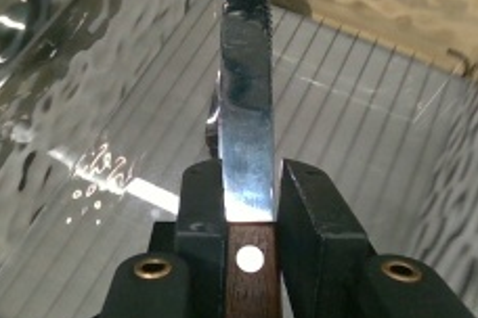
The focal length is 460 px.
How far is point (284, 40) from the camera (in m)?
0.24
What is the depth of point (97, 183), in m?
0.21
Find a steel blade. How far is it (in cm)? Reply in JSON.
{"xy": [244, 93], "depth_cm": 10.1}
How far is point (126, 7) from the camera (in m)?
0.25
